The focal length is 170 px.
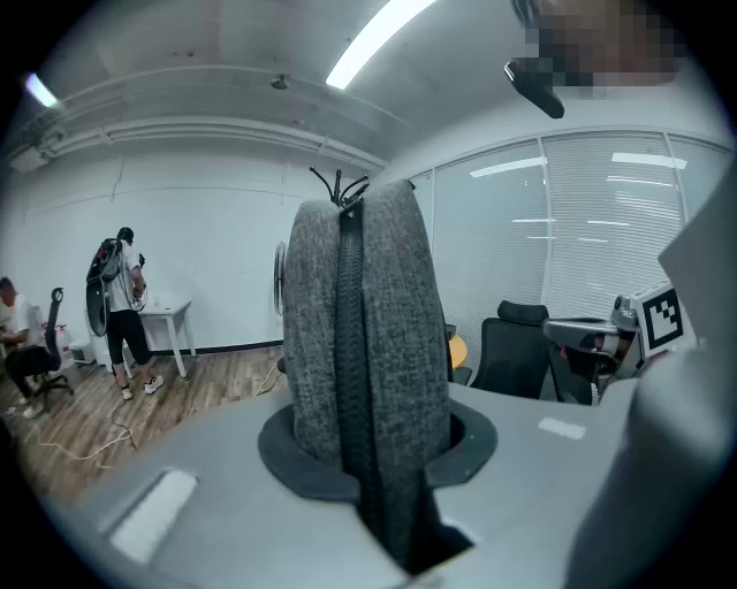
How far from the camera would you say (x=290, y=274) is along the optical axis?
0.240 ft

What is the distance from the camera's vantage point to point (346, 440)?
6.3 centimetres

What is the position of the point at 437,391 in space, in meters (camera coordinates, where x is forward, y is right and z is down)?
(0.062, 0.027, 0.040)

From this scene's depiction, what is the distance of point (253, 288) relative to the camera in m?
1.95

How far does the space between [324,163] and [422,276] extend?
115.90 inches

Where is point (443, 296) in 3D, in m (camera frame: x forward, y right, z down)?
(1.702, 0.749, 0.044)

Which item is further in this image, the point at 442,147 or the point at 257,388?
the point at 442,147

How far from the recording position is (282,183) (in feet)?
6.39

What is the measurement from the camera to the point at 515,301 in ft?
3.79

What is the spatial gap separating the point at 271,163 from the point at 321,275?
8.988ft

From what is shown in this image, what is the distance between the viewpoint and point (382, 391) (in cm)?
6.3

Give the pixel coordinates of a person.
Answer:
[121, 305]

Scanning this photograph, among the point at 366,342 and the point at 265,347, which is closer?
the point at 366,342

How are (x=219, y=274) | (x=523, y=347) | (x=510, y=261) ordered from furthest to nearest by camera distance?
(x=219, y=274)
(x=510, y=261)
(x=523, y=347)

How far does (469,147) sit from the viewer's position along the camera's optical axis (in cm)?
125.9

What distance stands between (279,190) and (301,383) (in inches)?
102.88

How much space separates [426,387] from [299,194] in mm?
2661

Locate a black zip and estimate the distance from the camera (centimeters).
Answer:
[359,344], 7.0 centimeters

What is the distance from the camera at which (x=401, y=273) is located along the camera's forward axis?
6.9 centimetres
